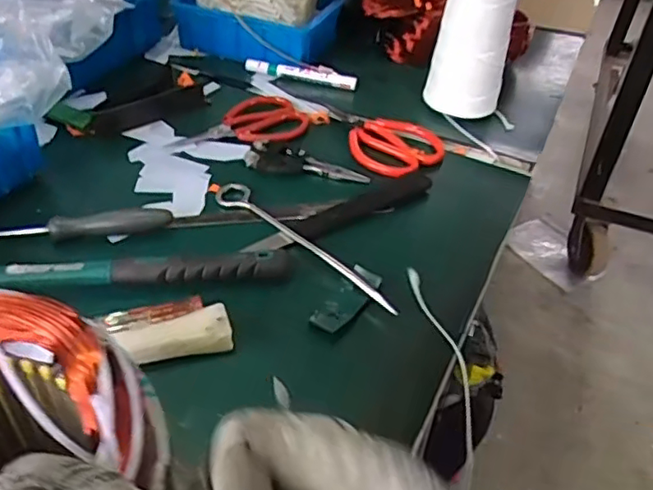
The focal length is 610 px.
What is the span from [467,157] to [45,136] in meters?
0.459

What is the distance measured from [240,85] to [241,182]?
0.645 ft

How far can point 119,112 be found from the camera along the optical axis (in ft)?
2.219

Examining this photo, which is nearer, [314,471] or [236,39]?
[314,471]

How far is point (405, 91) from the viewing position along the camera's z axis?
737mm

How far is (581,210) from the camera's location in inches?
57.85

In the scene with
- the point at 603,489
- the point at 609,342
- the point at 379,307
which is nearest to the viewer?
the point at 379,307

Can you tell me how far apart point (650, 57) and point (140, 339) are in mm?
1226

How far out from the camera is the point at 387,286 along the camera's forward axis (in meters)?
0.503

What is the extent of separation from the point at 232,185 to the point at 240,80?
21.9 centimetres

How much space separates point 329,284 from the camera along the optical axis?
1.650 ft

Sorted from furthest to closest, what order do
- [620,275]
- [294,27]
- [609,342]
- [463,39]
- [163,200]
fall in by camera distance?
[620,275] → [609,342] → [294,27] → [463,39] → [163,200]

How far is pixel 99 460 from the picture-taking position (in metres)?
0.206

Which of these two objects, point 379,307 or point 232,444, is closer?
point 232,444

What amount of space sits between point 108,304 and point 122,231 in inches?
3.13

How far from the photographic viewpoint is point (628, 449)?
1.221 meters

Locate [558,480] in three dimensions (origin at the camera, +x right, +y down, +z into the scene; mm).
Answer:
(442, 450, 1188)

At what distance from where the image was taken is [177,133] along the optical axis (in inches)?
26.49

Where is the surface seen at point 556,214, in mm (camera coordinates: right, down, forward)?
(655, -88, 1772)

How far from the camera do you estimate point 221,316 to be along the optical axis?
44.9 cm

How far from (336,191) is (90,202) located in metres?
0.292

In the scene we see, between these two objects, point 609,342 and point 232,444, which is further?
point 609,342

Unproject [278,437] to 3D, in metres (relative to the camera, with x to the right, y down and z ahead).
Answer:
(-0.016, 0.064, 0.204)
